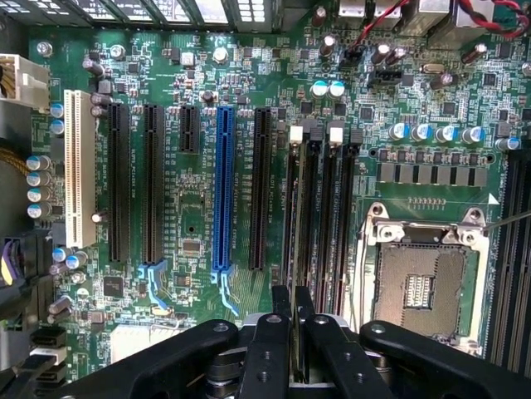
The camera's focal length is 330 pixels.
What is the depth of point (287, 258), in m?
0.191
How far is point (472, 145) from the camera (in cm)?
18.3
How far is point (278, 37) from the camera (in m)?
0.181
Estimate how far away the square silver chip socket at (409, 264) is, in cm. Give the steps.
True span ≈ 7.9 cm
Endpoints: (355, 255), (487, 279)
Span in the image = √((487 − 355)² + (279 − 255)²) = 134 px
Depth = focal length × true span / span in the image = 330 × 7.9 / 134 = 19.5 cm
